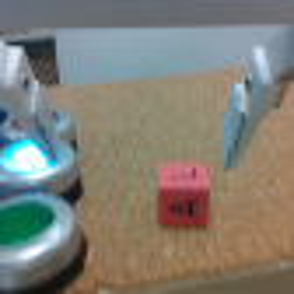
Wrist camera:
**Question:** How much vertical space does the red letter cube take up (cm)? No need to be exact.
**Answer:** 4 cm

